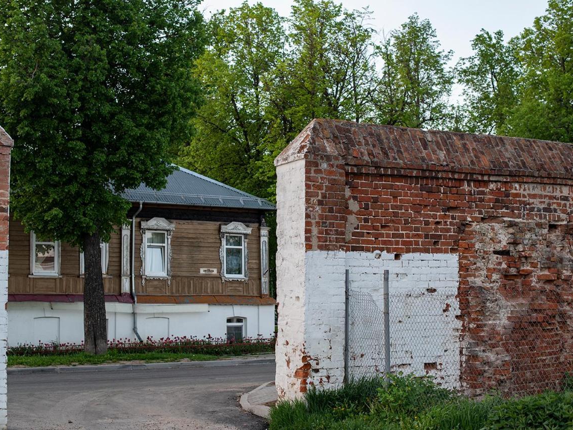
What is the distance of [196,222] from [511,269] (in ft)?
59.0

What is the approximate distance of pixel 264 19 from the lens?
3424 cm

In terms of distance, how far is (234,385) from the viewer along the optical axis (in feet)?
47.2

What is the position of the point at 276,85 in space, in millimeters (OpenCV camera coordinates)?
(-413, -5440, 32029)

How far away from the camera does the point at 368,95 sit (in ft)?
108

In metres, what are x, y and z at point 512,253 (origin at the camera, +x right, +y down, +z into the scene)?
(3.05, 0.51, 10.28)

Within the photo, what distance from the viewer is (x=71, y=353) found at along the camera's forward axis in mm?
22114

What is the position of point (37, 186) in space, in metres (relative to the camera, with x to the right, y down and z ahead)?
(-6.36, -0.72, 19.33)

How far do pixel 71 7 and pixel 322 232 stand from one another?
12908mm

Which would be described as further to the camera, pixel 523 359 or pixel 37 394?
pixel 37 394

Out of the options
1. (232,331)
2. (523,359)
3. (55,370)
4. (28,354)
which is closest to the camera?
(523,359)

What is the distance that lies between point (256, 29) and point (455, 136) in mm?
25290

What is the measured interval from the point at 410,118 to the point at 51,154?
1740 cm

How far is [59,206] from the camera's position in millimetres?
19339

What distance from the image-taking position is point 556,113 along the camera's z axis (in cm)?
3163

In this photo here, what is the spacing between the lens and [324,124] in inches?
380

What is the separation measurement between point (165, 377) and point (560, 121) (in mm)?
21348

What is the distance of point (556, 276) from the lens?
412 inches

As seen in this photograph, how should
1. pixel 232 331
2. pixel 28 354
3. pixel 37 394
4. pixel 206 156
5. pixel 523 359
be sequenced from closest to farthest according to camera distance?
1. pixel 523 359
2. pixel 37 394
3. pixel 28 354
4. pixel 232 331
5. pixel 206 156

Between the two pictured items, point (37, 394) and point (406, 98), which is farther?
point (406, 98)

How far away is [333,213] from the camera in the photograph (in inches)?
369

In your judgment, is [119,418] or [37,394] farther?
[37,394]

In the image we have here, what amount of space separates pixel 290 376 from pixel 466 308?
252 centimetres
